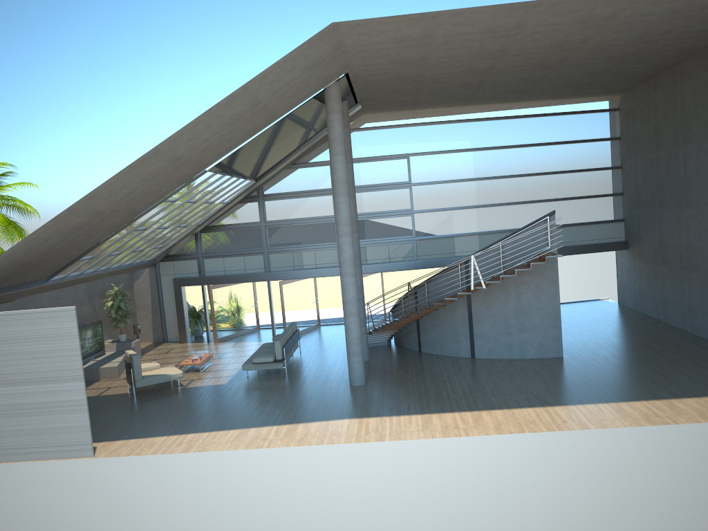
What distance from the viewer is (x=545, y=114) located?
20.2m

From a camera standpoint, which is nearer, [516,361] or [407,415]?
[407,415]

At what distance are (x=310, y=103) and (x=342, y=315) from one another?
1152 centimetres

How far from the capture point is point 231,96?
34.2ft

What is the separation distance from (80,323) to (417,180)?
11.3 metres

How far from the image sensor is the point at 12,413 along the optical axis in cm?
1110

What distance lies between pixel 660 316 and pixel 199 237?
14985 mm

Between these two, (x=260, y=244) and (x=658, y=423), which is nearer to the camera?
(x=658, y=423)

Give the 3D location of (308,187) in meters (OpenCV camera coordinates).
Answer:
(-1.49, -2.57, 20.24)

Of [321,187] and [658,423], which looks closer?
[658,423]

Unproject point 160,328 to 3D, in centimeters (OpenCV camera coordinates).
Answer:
(-691, 223, 2184)

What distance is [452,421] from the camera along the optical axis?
11.3 metres

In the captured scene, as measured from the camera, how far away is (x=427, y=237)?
20193 mm

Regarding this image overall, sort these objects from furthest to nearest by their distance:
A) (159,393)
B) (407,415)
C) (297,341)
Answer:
1. (297,341)
2. (159,393)
3. (407,415)

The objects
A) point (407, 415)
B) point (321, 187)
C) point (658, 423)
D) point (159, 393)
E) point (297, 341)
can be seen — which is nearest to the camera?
point (658, 423)

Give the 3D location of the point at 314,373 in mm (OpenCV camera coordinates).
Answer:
(-998, 2763, 15657)

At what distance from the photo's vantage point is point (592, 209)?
20744 millimetres

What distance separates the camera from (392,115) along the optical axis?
20.5 m

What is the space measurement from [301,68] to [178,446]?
24.0 feet

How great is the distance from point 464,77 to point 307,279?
9285mm

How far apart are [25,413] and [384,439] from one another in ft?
21.3

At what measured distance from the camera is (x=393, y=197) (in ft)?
66.0

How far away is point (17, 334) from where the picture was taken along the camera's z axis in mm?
10968
